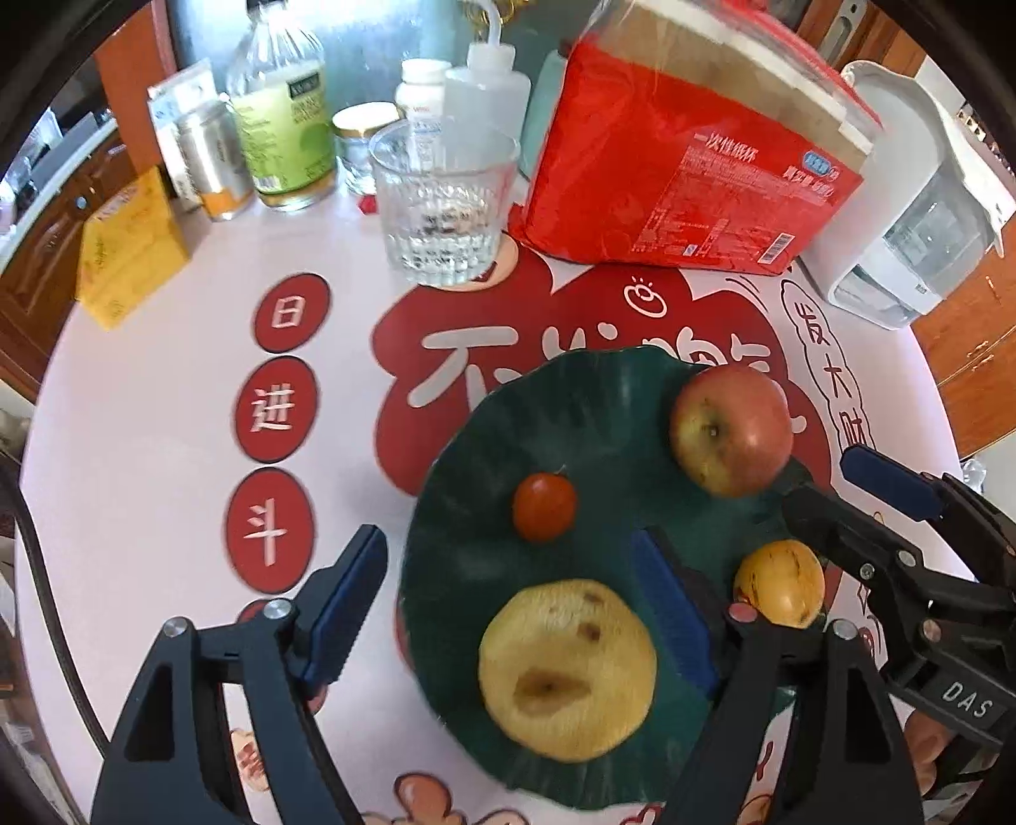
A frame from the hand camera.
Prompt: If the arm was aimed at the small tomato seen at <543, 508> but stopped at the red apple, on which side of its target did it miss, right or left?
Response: right

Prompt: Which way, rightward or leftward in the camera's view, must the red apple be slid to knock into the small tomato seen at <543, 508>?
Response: leftward

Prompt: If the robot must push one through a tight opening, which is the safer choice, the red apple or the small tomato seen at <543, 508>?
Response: the small tomato

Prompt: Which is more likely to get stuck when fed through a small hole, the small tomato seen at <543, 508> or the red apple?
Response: the red apple

